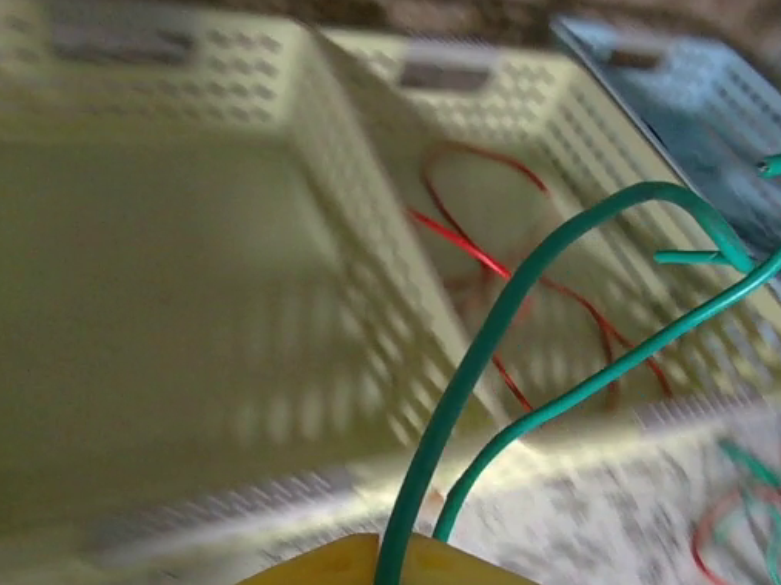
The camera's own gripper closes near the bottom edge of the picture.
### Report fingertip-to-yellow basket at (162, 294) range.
approx. 25.2 cm

